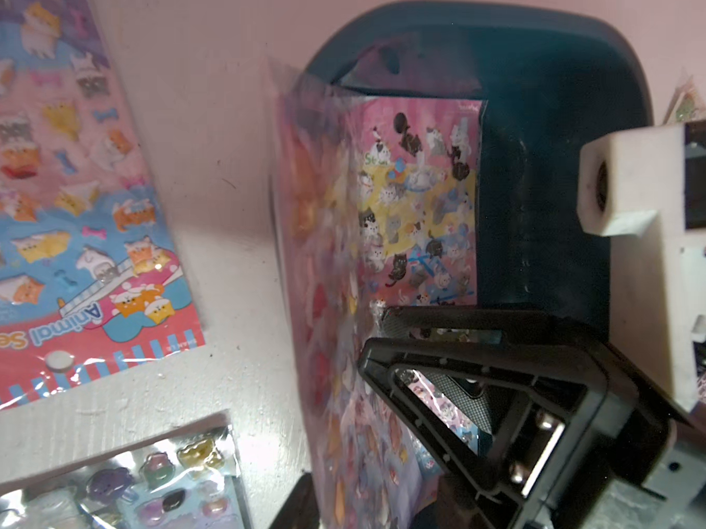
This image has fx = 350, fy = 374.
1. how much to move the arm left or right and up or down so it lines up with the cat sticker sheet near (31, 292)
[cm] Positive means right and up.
(-11.7, 3.6)
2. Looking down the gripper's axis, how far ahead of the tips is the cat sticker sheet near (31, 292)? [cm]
4.5
